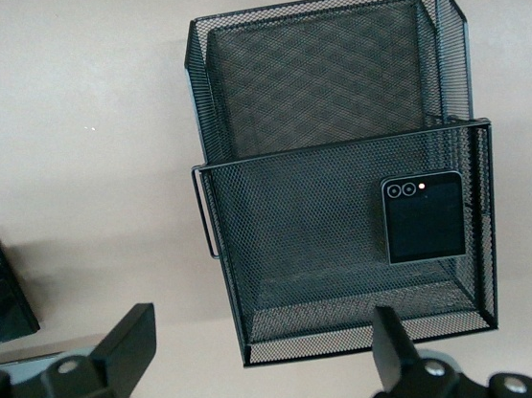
A grasp on the small black flip phone at (423, 217) requires a jaw opening of about 2.7 in.
The z-distance from the camera to the small black flip phone at (423, 217) is 13.1 in.
